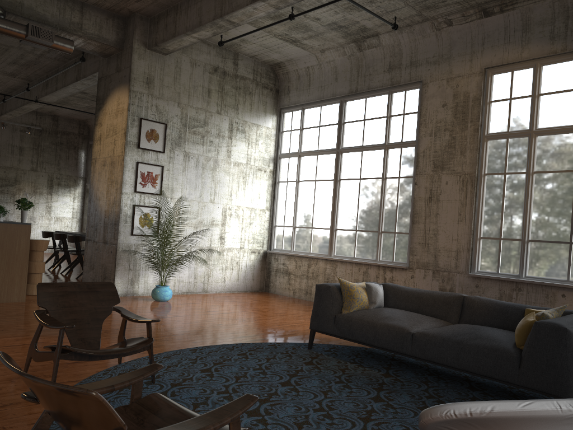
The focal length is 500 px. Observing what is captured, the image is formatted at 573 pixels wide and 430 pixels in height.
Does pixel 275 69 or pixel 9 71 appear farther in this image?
pixel 9 71

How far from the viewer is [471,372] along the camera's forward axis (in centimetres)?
455

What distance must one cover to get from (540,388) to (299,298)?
23.1 ft

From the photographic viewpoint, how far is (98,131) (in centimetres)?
1009

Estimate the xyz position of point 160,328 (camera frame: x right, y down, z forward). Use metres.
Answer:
(-1.68, 1.31, 6.65)

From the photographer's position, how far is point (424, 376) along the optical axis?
17.1 feet

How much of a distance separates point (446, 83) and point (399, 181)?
1883mm

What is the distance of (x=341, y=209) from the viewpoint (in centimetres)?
1025

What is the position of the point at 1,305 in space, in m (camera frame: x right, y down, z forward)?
(-4.30, 1.12, 7.48)

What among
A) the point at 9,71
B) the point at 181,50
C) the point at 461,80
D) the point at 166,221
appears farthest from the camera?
the point at 9,71

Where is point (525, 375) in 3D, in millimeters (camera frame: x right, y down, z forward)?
(2001, 1215, 4159)

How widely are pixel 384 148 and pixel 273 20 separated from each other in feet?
10.3

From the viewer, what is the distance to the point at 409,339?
5019 millimetres

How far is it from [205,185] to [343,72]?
12.3 feet

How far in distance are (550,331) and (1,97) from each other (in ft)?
59.3

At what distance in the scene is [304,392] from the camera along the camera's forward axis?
4404 millimetres

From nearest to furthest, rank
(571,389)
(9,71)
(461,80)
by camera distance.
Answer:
1. (571,389)
2. (461,80)
3. (9,71)

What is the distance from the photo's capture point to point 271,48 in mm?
10477

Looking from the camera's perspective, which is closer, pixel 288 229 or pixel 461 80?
pixel 461 80

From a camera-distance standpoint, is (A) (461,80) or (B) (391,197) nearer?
(A) (461,80)

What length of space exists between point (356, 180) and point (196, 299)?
3955 millimetres

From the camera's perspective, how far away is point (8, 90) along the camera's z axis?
1566 centimetres

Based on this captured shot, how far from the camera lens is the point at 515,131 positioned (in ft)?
25.5
